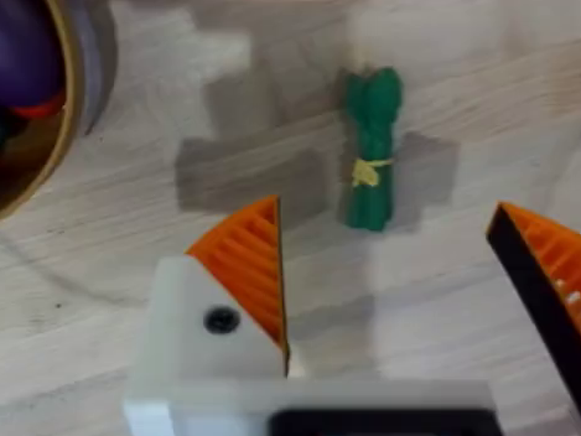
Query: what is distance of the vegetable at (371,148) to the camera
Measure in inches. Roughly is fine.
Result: 11
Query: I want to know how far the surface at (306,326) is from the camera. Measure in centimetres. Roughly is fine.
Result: 33
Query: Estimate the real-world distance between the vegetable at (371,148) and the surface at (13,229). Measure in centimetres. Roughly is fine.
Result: 23
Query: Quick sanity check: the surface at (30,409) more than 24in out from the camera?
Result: no
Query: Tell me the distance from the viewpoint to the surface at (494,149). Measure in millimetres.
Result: 312
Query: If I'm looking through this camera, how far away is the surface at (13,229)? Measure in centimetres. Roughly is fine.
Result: 28
